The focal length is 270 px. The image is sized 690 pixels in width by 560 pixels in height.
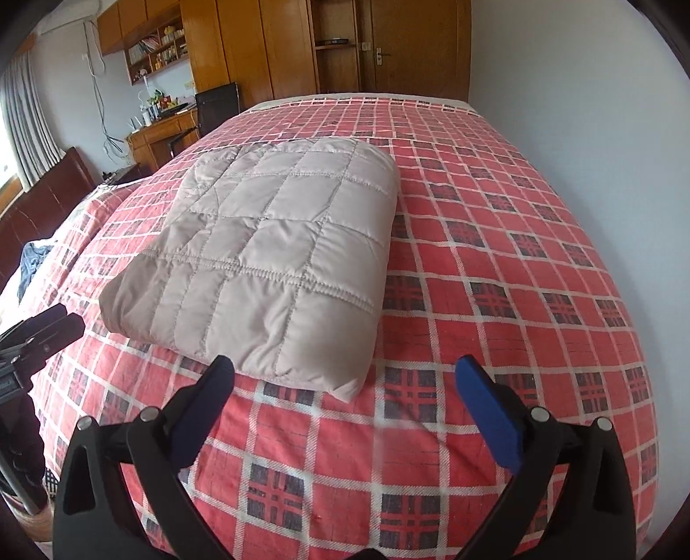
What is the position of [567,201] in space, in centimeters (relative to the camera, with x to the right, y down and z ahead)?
(98.2, -35.3, 85.7)

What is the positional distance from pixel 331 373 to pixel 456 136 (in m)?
0.674

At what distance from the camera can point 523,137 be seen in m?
1.178

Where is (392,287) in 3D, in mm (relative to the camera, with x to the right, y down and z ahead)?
(48, 7, 266)

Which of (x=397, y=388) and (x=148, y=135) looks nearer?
(x=397, y=388)

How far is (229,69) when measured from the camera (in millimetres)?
1618

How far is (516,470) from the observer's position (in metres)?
0.049

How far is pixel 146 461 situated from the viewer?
41 millimetres

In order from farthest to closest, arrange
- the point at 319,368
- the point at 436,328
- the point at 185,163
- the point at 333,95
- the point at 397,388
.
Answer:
the point at 333,95
the point at 185,163
the point at 436,328
the point at 397,388
the point at 319,368

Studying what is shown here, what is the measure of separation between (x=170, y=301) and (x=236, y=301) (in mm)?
56

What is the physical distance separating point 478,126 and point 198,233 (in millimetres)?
840

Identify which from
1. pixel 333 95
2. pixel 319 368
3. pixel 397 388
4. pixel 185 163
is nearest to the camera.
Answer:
pixel 319 368

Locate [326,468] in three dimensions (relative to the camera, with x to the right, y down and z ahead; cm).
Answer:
(-1.3, 13.3, 15.7)

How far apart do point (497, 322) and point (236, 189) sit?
0.288 metres

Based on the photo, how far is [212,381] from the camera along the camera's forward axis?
3.34 inches

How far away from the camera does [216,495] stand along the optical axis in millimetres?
137

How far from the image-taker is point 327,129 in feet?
2.045

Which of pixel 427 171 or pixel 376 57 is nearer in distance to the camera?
pixel 427 171

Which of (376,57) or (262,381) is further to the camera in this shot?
(376,57)

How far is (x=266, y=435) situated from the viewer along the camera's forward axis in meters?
0.175

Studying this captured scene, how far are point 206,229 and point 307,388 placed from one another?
154 millimetres

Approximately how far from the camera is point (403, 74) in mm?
2050

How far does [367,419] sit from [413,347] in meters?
0.073
